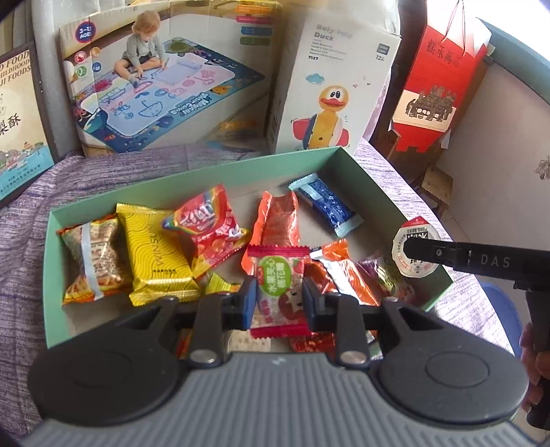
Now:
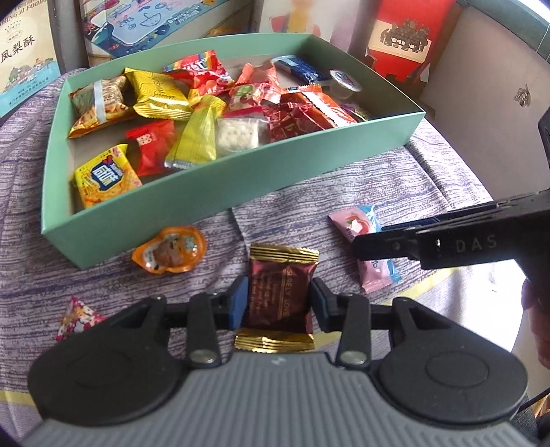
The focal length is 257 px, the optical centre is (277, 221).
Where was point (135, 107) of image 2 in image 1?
[131, 294]
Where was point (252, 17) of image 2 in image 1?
[270, 110]
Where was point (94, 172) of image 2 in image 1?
hidden
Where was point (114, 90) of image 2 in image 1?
[105, 254]
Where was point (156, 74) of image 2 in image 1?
[153, 218]
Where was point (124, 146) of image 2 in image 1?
hidden
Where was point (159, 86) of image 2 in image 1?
[157, 247]
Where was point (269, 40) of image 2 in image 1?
[290, 160]
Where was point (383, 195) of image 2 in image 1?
hidden
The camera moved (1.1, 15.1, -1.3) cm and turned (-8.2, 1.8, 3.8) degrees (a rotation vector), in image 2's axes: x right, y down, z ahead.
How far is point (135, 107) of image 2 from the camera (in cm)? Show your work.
Match in image 1: (131, 294)
Lens distortion: too large to triangulate
Depth by eye ≈ 19.7 cm
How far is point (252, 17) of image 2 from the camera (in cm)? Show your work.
Match in image 1: (270, 110)
Lens distortion: too large to triangulate
Depth by eye ≈ 36.3 cm
